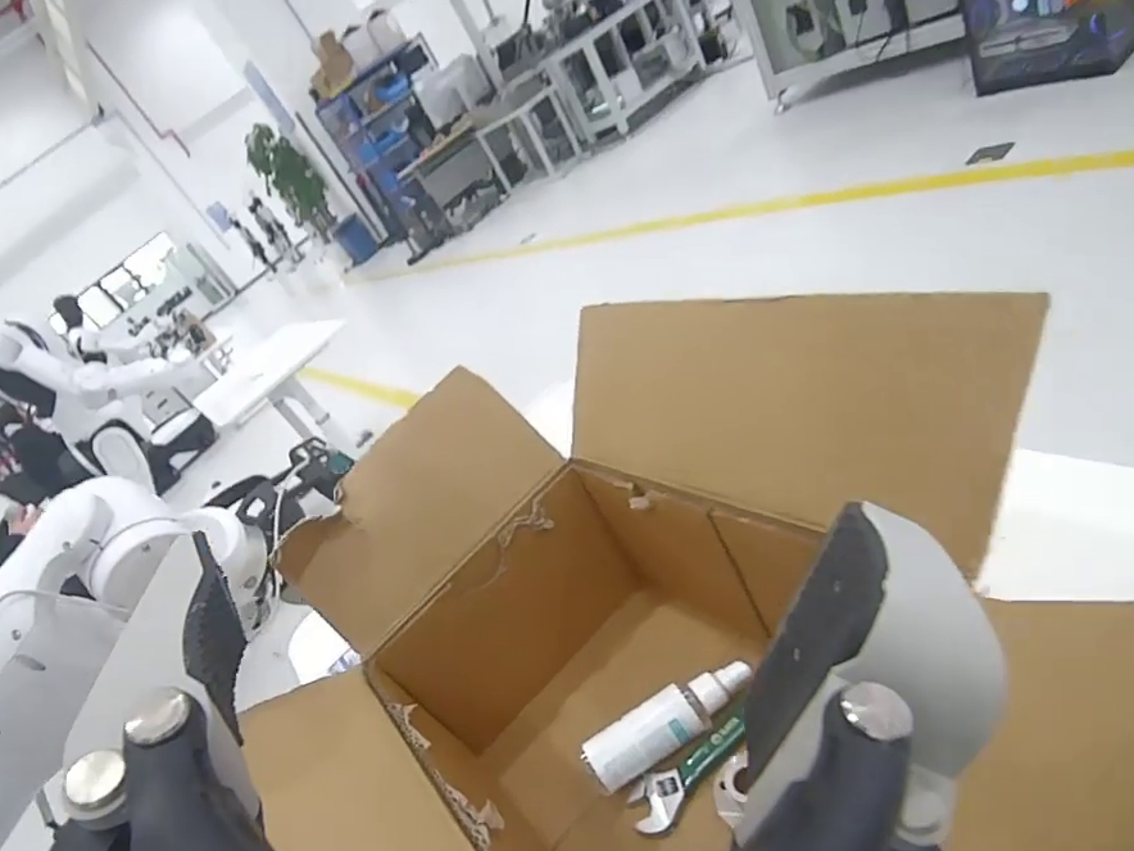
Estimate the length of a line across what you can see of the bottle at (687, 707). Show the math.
Actual span: about 13.7 cm
Opposite edges: (592, 772), (749, 667)
Span in pixels = sqrt((749 - 592)^2 + (772 - 667)^2) = 189 px
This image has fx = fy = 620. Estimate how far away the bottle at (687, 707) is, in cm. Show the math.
Distance = focal length * actual span / span in pixels = 620 * 13.7 / 189 = 44.9 cm
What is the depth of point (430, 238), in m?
5.749
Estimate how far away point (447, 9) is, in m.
5.755
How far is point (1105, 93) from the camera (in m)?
1.799
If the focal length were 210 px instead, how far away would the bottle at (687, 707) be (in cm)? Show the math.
Distance = focal length * actual span / span in pixels = 210 * 13.7 / 189 = 15.2 cm
